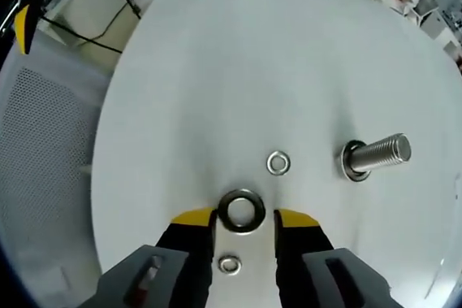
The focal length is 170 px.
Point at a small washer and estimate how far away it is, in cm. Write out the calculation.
Location: (277, 154)
Edge pixels: (278, 150), (278, 175)
Size in the image = 175 - 150 = 25 px
True size: about 1.9 cm
Distance = focal length * true size / size in the image = 170 * 1.9 / 25 = 12.9 cm
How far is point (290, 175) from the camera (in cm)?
12.6
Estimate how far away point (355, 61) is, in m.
0.15
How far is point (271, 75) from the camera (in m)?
0.15
